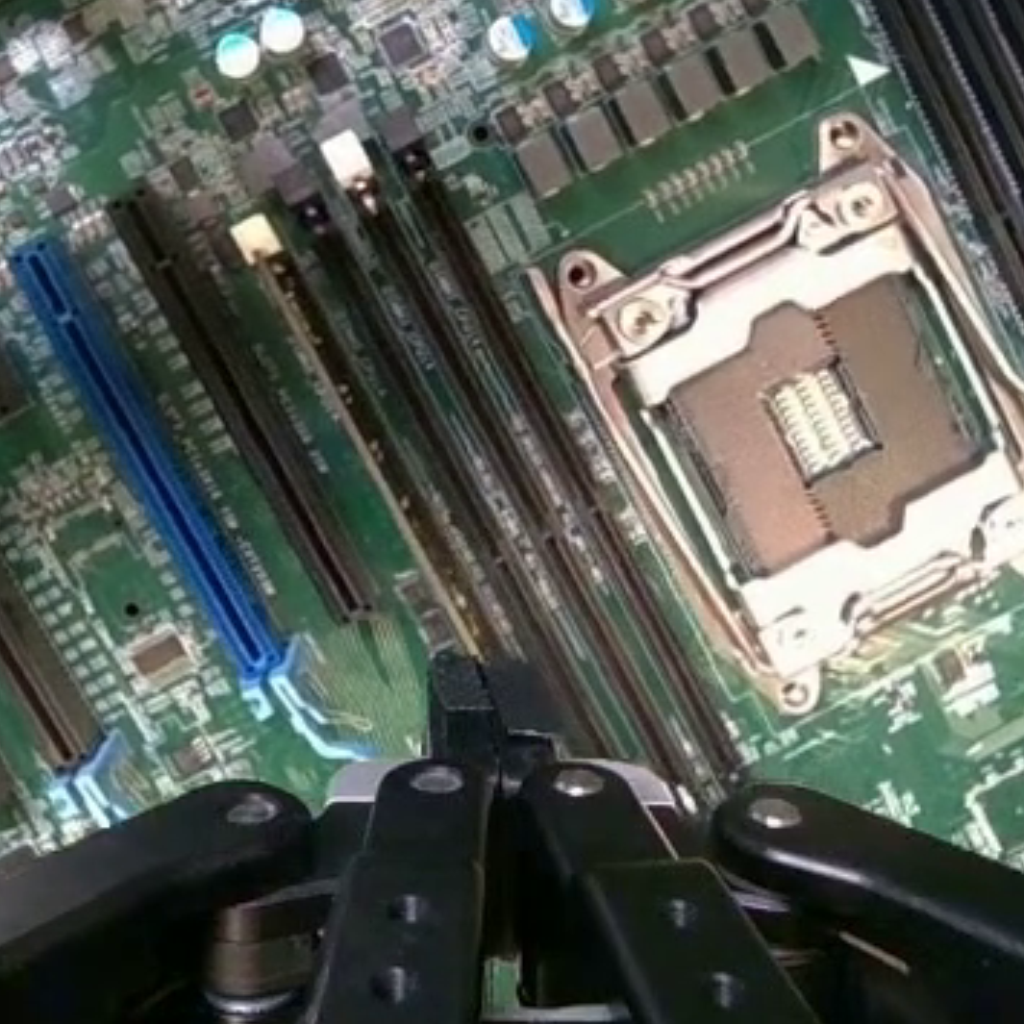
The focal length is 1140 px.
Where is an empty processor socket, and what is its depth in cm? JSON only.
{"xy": [817, 434], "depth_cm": 22.0}
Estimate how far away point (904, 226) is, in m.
0.21
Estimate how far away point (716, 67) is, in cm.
21.0
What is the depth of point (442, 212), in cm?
20.9
